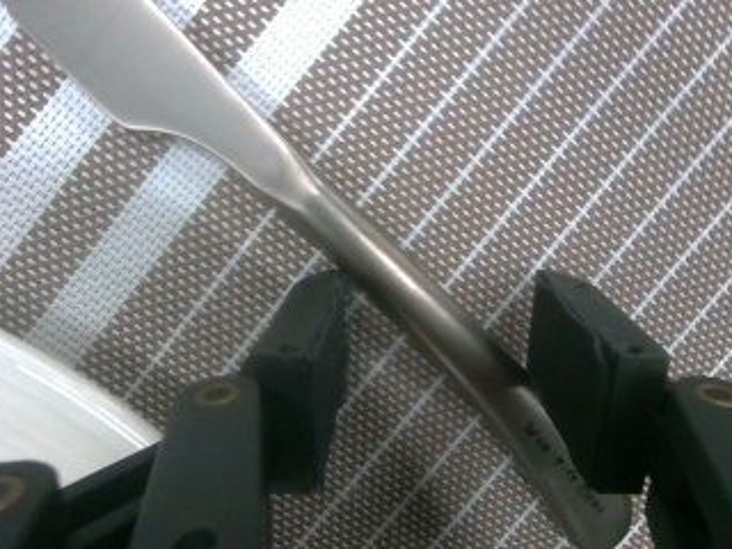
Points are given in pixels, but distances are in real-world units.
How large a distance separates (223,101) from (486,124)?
5.4 centimetres

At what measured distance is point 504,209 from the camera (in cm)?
10.7

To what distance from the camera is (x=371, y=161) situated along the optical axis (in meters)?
0.105

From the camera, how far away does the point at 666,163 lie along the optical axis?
0.107m

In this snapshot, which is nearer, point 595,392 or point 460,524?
point 595,392

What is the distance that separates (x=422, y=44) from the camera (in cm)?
10.2

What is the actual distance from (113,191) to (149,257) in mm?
15

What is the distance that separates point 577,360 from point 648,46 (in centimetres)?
7.5

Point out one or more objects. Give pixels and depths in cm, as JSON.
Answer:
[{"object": "steel table knife", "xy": [369, 257], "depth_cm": 10.3}]

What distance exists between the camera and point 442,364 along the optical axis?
10.7 cm

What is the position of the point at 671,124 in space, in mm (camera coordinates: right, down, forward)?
(68, -33, 106)

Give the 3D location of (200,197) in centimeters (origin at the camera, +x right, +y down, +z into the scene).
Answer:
(-3.4, -1.6, 10.5)

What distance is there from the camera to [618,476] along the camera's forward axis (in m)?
0.069

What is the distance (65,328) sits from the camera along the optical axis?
10.8 centimetres

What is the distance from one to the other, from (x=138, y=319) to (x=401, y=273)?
56 mm

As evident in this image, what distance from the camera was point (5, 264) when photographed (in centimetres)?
10.6

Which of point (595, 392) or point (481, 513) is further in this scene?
point (481, 513)
